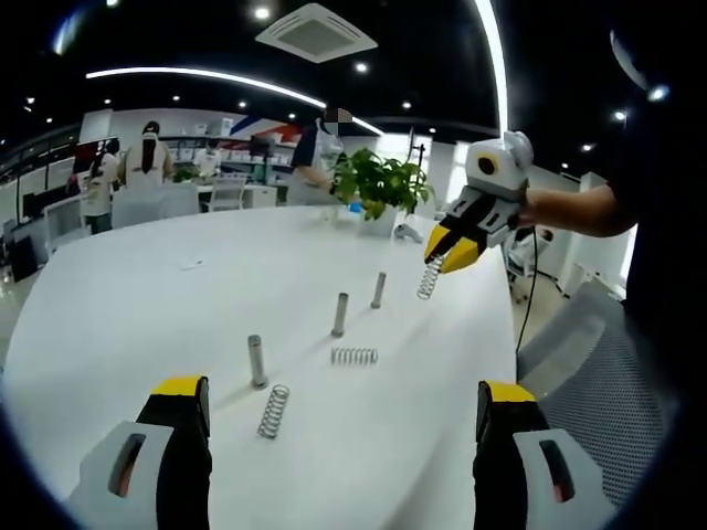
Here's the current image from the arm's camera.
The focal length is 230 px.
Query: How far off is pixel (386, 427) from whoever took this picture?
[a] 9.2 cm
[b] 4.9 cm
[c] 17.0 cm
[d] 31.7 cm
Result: [c]
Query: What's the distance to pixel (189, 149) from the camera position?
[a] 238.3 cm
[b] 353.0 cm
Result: [b]
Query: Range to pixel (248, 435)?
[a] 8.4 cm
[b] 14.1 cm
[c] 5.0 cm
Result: [b]
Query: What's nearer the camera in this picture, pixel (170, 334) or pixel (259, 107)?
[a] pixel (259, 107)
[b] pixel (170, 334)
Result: [b]
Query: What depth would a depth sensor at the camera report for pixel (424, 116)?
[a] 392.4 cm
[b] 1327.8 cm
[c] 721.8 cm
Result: [a]
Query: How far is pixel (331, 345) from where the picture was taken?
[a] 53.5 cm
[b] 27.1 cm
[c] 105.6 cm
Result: [b]
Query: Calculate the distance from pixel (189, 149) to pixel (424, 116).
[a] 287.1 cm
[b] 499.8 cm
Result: [b]
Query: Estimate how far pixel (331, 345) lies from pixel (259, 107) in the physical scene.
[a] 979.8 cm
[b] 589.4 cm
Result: [b]
